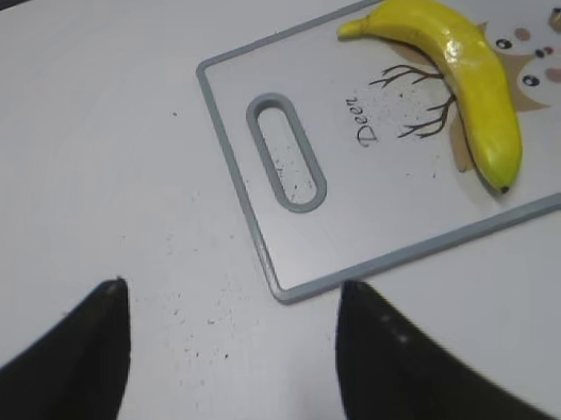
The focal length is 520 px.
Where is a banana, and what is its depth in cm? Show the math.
Pixel: (419, 21)
Edge pixels: (380, 4), (522, 145)
Size in the image = sqrt((522 - 380)^2 + (145 - 4)^2) = 200 px
Physical size: about 15.7 cm
Distance = focal length * physical size / size in the image = 520 * 15.7 / 200 = 40.8 cm
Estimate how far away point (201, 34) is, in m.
0.49
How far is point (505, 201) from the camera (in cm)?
36.7
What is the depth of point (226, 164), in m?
0.43
